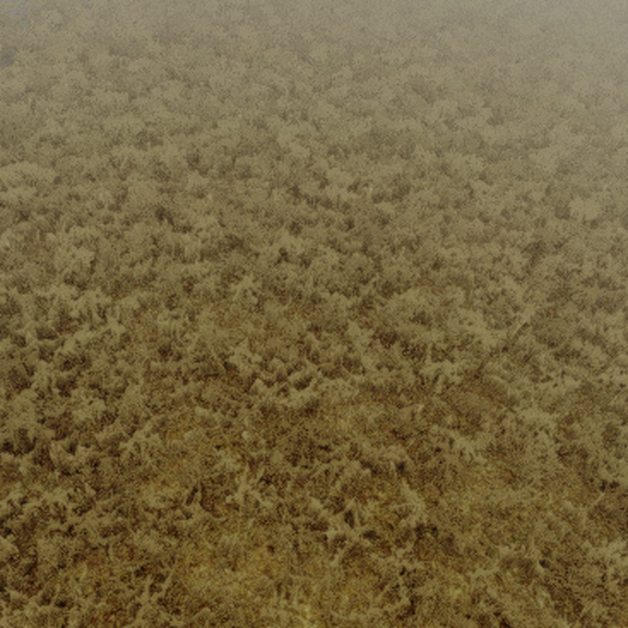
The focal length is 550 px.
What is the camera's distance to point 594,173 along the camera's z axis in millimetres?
12022

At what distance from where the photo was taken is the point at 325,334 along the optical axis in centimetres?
847

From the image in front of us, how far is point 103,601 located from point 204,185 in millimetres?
7325

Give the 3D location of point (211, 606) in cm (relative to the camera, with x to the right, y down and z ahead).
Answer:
(-110, 309, 602)

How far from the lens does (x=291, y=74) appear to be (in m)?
14.4

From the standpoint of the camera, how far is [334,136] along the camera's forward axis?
12.3 meters

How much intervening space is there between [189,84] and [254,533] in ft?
38.5

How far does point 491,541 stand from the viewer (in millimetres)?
6795

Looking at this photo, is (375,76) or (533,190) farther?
(375,76)

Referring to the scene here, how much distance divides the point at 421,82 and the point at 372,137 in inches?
107

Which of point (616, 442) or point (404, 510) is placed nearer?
point (404, 510)

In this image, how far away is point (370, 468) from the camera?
7.27 metres

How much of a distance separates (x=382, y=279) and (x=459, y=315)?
137cm

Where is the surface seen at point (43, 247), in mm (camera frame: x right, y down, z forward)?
(-4743, -1188, 9438)

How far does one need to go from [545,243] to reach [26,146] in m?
10.4

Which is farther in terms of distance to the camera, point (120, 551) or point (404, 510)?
point (404, 510)

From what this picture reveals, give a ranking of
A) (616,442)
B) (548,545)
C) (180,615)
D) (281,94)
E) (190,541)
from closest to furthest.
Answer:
(180,615) < (190,541) < (548,545) < (616,442) < (281,94)

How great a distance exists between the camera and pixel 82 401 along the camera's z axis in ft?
24.4

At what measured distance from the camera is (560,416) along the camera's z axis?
26.1ft

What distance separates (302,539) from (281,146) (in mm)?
8232

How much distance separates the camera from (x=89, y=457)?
6785 millimetres

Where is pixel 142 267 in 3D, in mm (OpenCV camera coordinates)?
(-2836, -784, 8965)

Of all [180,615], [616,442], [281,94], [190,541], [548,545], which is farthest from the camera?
[281,94]
